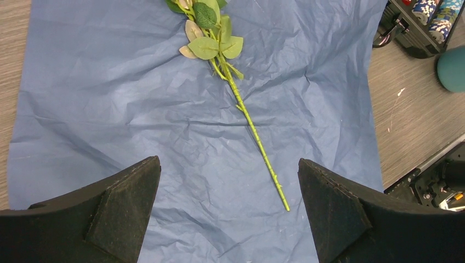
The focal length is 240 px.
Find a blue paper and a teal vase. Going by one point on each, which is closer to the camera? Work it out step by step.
Blue paper: pixel (122, 102), depth ~ 31.5 cm
Teal vase: pixel (451, 63), depth ~ 49.0 cm
Comparison: 31.5 < 49.0
Closer to the camera: blue paper
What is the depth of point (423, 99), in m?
0.502
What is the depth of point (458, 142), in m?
0.526
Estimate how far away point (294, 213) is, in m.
0.382
